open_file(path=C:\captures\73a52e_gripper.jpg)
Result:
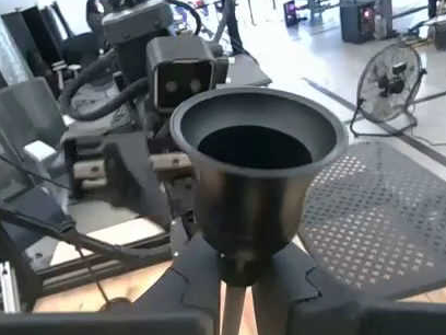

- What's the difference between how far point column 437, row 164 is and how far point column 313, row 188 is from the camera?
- Looks like 1627 mm.
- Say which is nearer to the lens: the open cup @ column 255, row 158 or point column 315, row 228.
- The open cup @ column 255, row 158 is the nearer one.
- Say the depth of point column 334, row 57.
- Estimated at 4545 mm.
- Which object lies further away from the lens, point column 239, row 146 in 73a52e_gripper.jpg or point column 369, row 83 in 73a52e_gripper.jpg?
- That's point column 369, row 83 in 73a52e_gripper.jpg.
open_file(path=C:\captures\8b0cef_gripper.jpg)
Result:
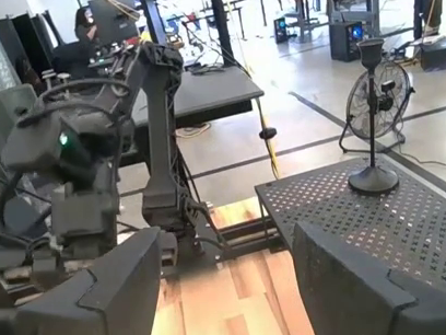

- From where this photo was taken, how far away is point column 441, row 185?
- Around 2142 mm.
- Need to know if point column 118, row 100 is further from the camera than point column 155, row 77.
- No
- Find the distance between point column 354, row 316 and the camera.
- The depth is 75 mm.
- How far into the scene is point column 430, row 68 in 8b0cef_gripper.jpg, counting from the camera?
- Roughly 3900 mm from the viewpoint.
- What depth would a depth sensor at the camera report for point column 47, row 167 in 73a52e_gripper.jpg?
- Somewhere near 1751 mm.
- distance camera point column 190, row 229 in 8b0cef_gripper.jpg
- Roughly 635 mm from the viewpoint.
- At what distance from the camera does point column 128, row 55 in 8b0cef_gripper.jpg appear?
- Looks like 544 mm.
